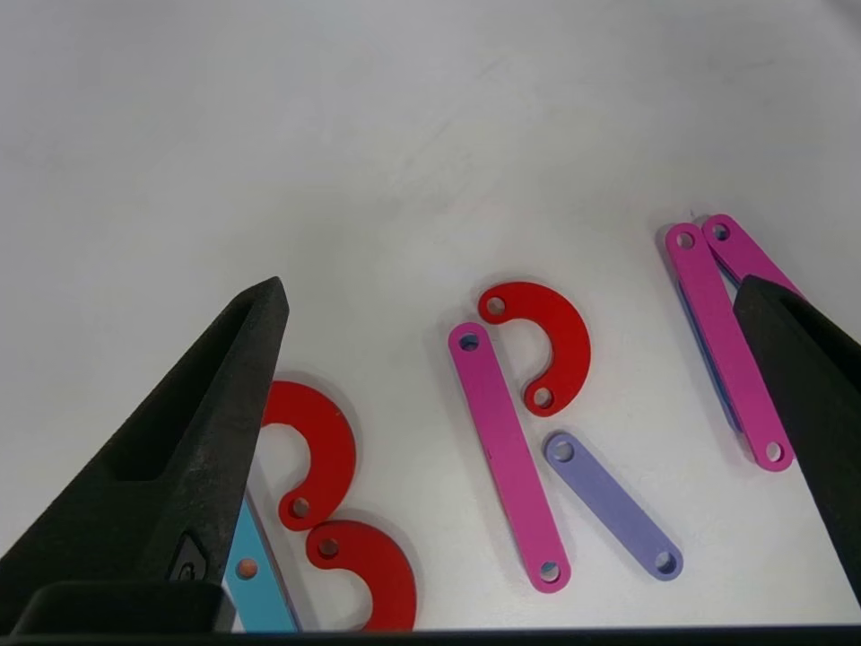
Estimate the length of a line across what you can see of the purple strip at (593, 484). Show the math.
Physical size ≈ 9.1 cm
Opposite edges: (548, 435), (676, 575)
Size in pixels = √((676 − 548)² + (575 − 435)²) = 190 px
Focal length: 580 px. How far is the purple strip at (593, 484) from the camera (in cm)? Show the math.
Depth = focal length × physical size ÷ size in pixels = 580 × 9.1 ÷ 190 = 27.8 cm
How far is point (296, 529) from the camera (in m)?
0.264
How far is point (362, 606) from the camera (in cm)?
26.6
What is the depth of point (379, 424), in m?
0.280
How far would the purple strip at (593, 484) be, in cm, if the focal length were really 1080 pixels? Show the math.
Depth = focal length × physical size ÷ size in pixels = 1080 × 9.1 ÷ 190 = 51.7 cm
